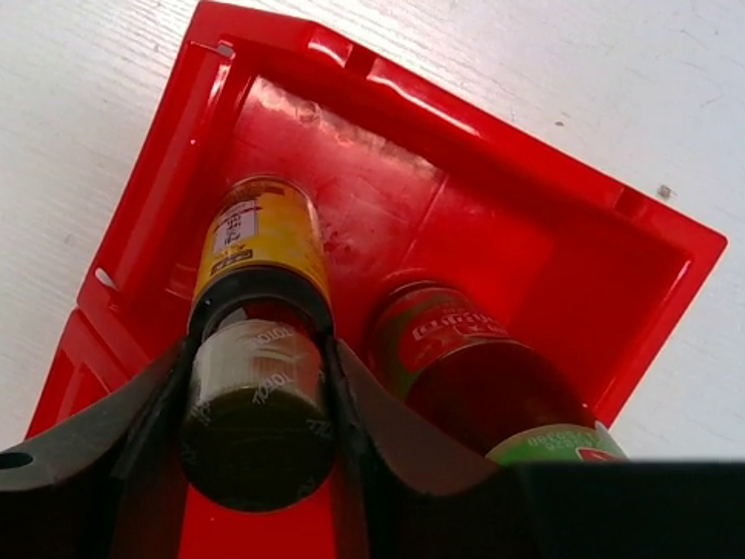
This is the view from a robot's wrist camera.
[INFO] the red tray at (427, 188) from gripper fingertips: 0.130 metres
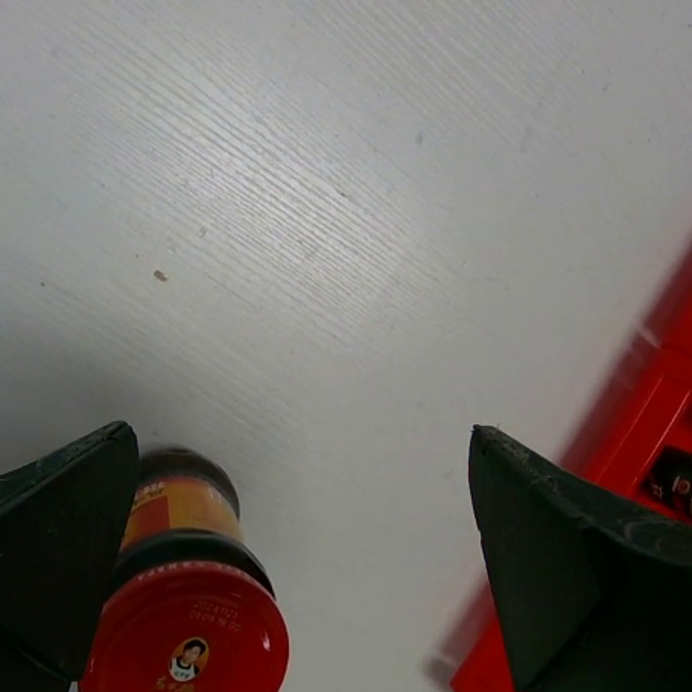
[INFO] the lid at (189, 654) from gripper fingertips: 0.088 metres
